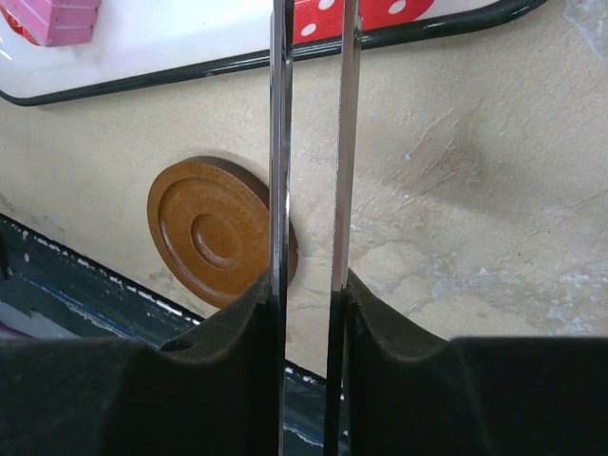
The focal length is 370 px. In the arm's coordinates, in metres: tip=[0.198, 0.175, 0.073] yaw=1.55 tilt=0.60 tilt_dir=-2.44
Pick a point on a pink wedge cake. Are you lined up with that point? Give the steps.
Pink wedge cake: at (55, 23)
Going straight down, the gripper lands at: (357, 214)
Offset right in the picture ≈ -0.155 m
Offset up in the picture ≈ 0.095 m
Picture right, in the arm's axes = (cos(yaw), sin(yaw)) = (cos(1.55), sin(1.55)) = (0.021, 1.000)
Picture up, in the arm's axes = (-sin(yaw), cos(yaw)) = (-1.000, 0.021)
Move = offset right × picture right + offset up × picture up = -0.155 × (0.021, 1.000) + 0.095 × (-1.000, 0.021) = (-0.098, -0.153) m
Target = tip + move = (0.198, 0.175) + (-0.098, -0.153) = (0.100, 0.022) m
Distance to move = √((-0.098)² + (-0.153)²) = 0.182 m
Lined up (within 0.02 m)? 0.182 ≥ 0.02, so no
